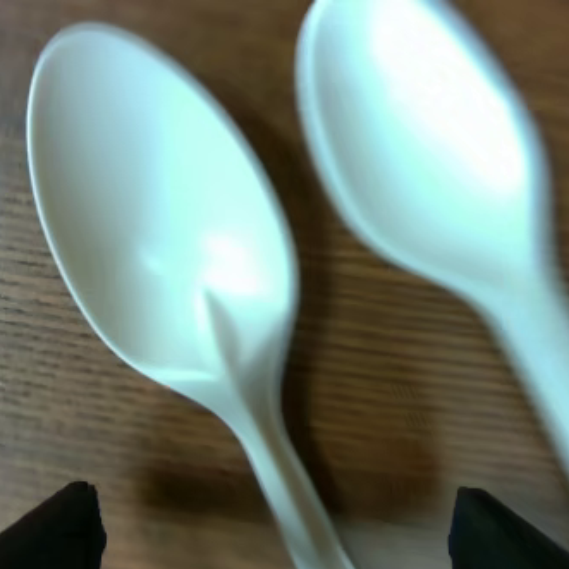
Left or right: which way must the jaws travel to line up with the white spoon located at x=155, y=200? left
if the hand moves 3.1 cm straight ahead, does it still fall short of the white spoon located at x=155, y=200 no
